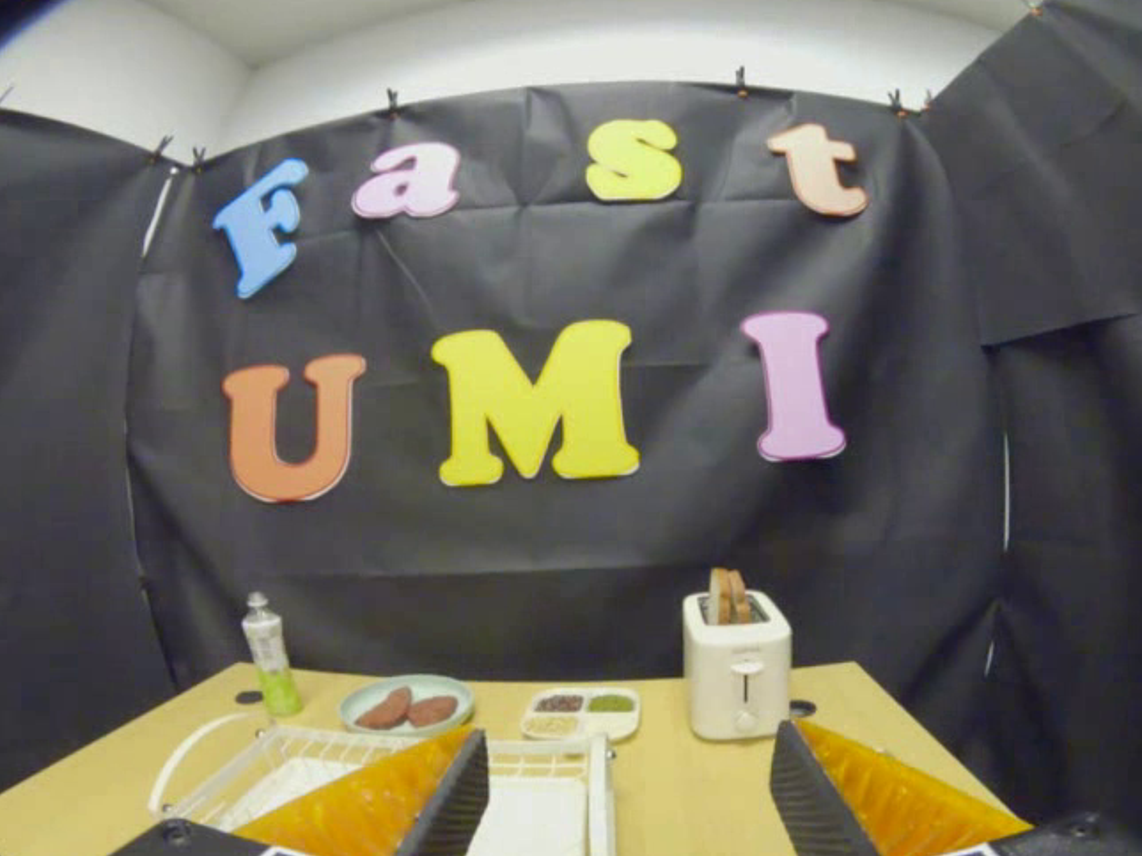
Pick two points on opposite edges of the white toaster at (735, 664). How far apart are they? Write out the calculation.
Actual size ≈ 12.4 cm
Endpoints: (685, 667), (790, 662)
Size in the image = √((790 - 685)² + (667 - 662)²) = 105 px
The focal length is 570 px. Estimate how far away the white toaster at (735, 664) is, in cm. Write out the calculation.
Depth = focal length × actual size / size in the image = 570 × 12.4 / 105 = 67.3 cm
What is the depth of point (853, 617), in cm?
98.8
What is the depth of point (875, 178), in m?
0.932
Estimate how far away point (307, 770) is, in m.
0.523
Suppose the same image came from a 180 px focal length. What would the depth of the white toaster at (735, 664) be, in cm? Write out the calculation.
Depth = focal length × actual size / size in the image = 180 × 12.4 / 105 = 21.3 cm
